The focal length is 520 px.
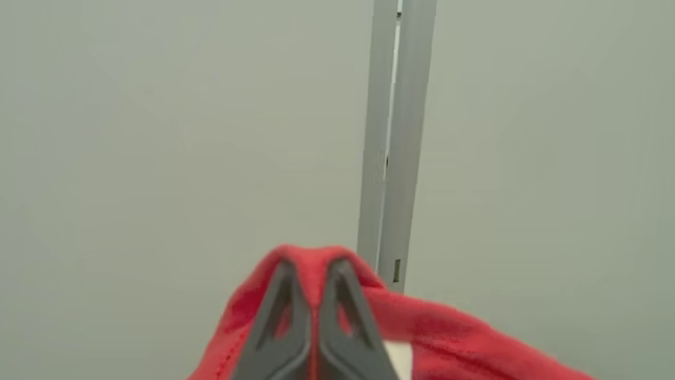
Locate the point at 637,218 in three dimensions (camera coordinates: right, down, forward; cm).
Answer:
(45.7, 4.5, 82.4)

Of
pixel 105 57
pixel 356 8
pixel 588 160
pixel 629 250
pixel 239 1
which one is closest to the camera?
pixel 105 57

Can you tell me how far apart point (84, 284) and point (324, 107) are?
1.096ft

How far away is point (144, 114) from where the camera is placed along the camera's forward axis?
1.705 ft

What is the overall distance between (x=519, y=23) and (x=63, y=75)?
0.521 m

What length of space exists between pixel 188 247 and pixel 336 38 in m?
0.285

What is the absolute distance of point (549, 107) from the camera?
0.710 m

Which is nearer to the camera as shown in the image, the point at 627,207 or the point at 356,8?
the point at 356,8

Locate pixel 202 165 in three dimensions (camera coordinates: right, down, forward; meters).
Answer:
(-0.149, -0.027, 0.556)

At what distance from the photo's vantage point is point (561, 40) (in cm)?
68.9

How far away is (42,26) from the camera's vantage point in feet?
1.526

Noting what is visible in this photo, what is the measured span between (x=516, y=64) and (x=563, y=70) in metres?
0.072

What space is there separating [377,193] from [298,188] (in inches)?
4.19

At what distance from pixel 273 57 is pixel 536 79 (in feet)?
1.132

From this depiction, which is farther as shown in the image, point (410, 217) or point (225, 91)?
point (410, 217)

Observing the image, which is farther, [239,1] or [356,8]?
[356,8]

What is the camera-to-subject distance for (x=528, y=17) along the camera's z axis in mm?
663

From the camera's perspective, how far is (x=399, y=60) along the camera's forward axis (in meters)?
0.620

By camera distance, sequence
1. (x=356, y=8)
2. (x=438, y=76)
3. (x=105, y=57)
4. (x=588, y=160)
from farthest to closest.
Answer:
(x=588, y=160) → (x=438, y=76) → (x=356, y=8) → (x=105, y=57)

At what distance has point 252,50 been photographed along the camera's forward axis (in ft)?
1.797

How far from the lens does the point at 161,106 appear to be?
1.723 feet

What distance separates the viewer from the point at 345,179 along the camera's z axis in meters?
0.627

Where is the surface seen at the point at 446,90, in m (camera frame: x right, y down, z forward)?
(0.129, -0.119, 0.650)
